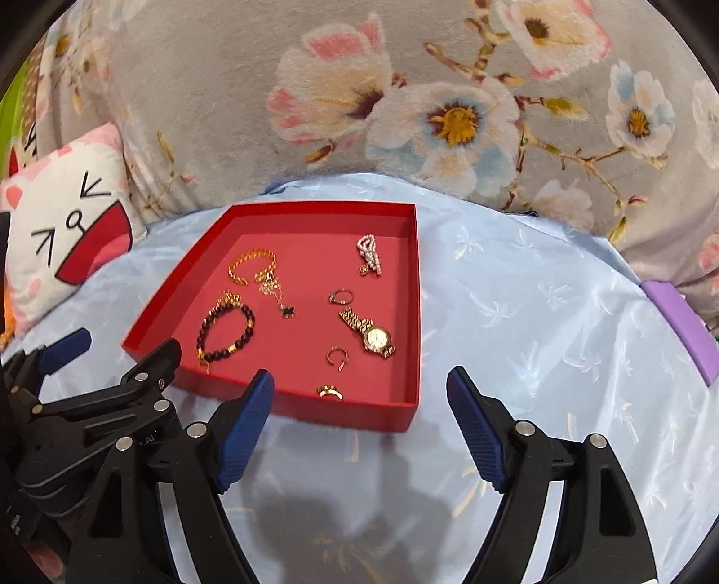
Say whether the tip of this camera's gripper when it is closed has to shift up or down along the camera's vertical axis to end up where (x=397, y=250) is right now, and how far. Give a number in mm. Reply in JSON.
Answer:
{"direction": "up", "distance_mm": 97}

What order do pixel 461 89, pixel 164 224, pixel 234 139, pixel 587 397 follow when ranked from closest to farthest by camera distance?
pixel 587 397 < pixel 461 89 < pixel 234 139 < pixel 164 224

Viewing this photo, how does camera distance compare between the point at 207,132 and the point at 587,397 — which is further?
the point at 207,132

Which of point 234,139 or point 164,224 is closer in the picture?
point 234,139

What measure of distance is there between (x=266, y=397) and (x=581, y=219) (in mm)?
508

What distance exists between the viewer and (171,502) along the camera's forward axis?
0.12m

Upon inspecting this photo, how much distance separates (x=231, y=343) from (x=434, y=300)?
201 mm

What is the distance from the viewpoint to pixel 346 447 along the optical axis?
0.558 ft

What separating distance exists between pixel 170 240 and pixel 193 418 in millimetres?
322

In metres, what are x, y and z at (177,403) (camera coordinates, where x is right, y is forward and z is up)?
(-0.155, 0.186, -0.085)

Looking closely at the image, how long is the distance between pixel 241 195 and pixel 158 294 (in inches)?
11.13

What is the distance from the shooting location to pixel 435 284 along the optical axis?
0.29 m

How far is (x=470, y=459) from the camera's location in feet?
0.52

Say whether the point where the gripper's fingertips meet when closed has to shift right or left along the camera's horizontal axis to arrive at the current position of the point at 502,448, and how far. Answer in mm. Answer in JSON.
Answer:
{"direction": "right", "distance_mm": 39}

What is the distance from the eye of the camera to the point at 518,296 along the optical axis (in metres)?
0.27

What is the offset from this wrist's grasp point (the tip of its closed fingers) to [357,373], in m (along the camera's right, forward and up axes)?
(-0.004, 0.085, -0.020)

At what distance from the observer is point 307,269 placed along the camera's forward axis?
0.30 metres

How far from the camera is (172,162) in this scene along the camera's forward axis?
0.38 m

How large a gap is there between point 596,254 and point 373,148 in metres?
0.38

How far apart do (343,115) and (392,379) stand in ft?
1.09

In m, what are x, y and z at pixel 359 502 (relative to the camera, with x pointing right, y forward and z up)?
(-0.001, 0.139, -0.124)

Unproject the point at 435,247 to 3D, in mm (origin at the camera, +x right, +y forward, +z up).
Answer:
(87, 315, 63)

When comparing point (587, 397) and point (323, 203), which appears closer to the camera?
point (587, 397)

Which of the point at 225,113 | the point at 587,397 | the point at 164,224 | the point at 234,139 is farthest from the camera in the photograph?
the point at 164,224

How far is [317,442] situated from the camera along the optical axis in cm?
17.2

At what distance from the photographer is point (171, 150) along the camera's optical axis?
1.170ft

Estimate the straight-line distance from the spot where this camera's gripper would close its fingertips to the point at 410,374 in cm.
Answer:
8.1
